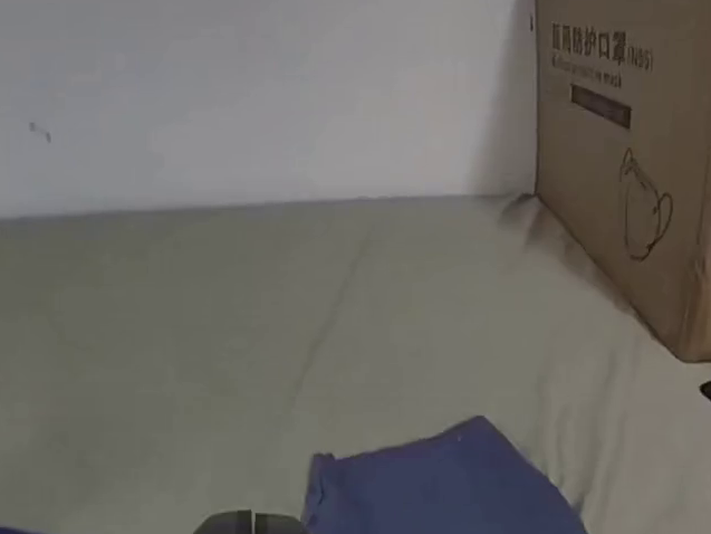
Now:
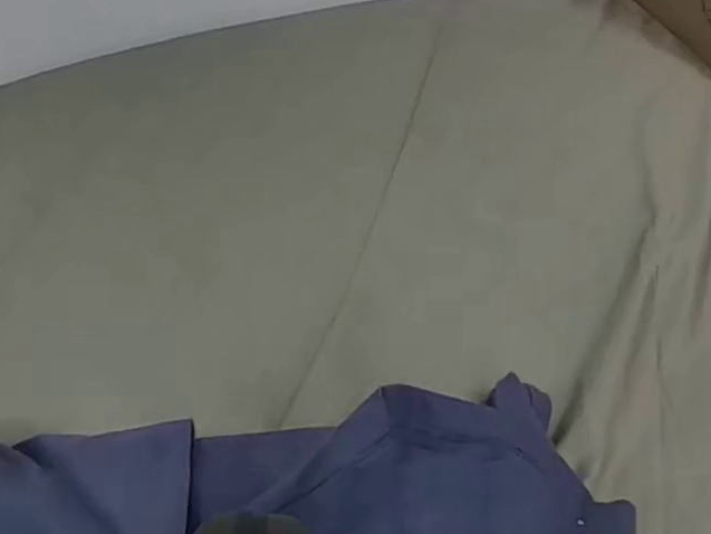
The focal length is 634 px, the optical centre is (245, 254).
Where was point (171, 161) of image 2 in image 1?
[78, 352]
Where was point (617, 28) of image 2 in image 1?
[539, 252]
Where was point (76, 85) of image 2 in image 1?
[4, 245]
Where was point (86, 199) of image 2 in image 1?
out of view
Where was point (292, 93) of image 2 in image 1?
[209, 295]
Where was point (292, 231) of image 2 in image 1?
[182, 452]
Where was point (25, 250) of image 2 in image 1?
out of view
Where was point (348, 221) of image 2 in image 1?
[239, 449]
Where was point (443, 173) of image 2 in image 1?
[341, 406]
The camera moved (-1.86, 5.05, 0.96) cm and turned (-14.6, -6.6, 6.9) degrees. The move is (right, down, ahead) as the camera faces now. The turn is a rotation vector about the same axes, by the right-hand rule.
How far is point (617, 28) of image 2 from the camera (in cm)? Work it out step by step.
Match in image 1: (539, 252)
Lens distortion: too large to triangulate
Estimated depth ≈ 72.5 cm
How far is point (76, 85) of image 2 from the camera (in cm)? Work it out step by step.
Match in image 1: (4, 245)
Lens distortion: too large to triangulate
Estimated depth ≈ 106.0 cm
